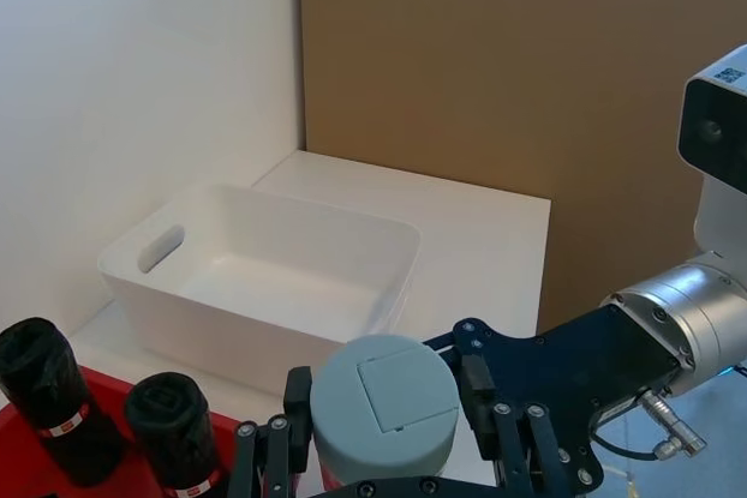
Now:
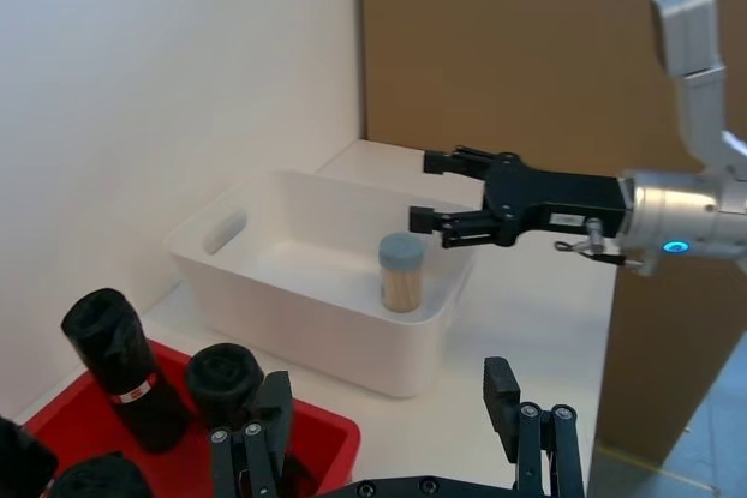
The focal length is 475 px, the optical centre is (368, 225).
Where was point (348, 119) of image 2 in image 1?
[287, 130]
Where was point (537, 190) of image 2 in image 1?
moved
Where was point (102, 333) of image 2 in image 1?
[30, 366]
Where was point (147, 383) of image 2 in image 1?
[79, 414]
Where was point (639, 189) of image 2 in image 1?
moved
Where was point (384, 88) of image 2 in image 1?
[323, 100]
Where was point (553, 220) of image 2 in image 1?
moved
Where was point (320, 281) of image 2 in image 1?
[260, 296]
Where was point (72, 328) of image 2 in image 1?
out of view
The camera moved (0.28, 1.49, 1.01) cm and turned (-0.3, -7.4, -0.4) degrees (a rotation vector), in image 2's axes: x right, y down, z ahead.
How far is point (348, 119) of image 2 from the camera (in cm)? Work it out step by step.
Match in image 1: (287, 130)
Lens distortion: small
With the camera's turn undone = (287, 130) rotated by (0.3, 7.4, 0.4) degrees = (350, 128)
Parallax in y = 128 - 119 = 9 px, too small to triangulate
Depth by eye ≈ 90.4 cm
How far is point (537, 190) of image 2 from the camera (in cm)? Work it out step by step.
Match in image 1: it moved, so can't triangulate
Depth by eye ≈ 33.8 cm
